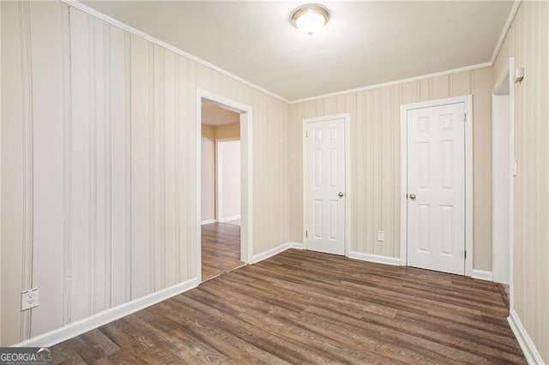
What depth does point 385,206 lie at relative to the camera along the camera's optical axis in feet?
11.8

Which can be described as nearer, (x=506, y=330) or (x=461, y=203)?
(x=506, y=330)

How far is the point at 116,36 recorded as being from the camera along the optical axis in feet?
7.14

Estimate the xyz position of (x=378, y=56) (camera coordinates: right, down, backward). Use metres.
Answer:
(1.11, -1.33, -2.77)

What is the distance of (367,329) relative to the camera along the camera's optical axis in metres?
2.00

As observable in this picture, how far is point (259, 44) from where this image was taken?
2523mm

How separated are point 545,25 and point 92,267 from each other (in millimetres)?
3393

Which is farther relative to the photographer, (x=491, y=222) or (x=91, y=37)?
(x=491, y=222)

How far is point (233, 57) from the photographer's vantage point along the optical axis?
2.81m

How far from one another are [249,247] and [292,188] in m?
1.35

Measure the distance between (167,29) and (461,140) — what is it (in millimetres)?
3364

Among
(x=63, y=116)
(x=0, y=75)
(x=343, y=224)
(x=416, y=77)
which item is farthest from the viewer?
(x=343, y=224)

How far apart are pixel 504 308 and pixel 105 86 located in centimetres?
390

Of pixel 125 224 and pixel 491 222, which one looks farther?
pixel 491 222

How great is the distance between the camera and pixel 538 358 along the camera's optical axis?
1525mm

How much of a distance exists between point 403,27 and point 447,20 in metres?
0.33

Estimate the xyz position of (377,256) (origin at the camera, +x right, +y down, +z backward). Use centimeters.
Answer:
(143, 104, -365)

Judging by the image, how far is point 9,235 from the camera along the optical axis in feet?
5.38

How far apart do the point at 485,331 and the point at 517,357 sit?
29cm

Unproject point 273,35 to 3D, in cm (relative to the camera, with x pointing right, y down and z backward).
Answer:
(-1, -133, -236)

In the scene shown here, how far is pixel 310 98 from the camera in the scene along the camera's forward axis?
422 cm

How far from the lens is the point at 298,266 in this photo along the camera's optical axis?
3.50 meters

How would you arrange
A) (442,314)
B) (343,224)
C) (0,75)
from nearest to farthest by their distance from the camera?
(0,75)
(442,314)
(343,224)
